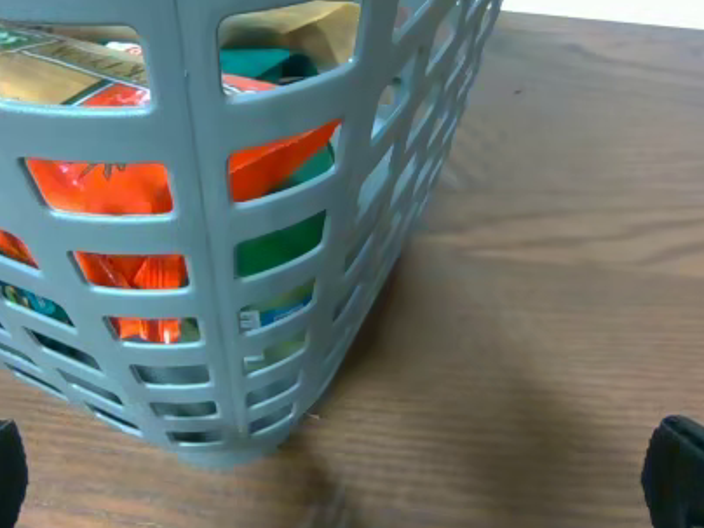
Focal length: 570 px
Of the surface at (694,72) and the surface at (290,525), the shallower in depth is the surface at (290,525).
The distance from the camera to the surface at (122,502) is 0.22 m.
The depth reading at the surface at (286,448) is 0.24 m.
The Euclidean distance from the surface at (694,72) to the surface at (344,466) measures 0.48 m.
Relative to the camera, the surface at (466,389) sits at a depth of 0.26 m.
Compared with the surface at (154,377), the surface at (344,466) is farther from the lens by 0.09 m.
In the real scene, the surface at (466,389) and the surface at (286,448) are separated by 0.09 m, point to point.
